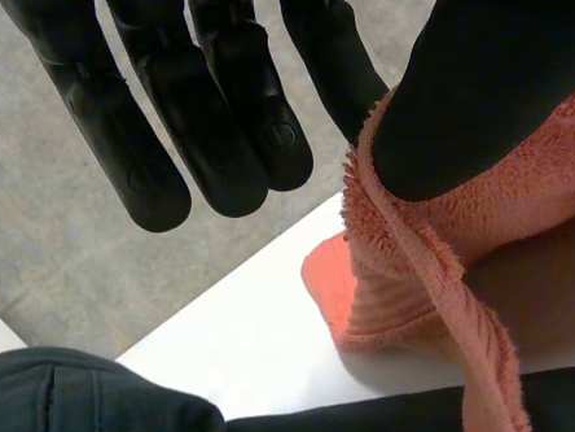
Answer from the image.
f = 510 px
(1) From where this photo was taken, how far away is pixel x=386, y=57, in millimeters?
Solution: 665 mm
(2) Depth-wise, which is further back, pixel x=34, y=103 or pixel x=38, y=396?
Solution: pixel x=34, y=103
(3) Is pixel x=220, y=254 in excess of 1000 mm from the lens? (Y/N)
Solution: N
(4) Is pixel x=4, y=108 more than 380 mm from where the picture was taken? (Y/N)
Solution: Y
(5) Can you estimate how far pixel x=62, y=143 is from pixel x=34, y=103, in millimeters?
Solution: 54 mm
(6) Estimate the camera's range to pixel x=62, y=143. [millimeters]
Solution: 604 mm
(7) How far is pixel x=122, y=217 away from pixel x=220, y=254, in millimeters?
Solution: 133 mm
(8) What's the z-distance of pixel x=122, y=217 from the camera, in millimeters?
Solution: 635 mm
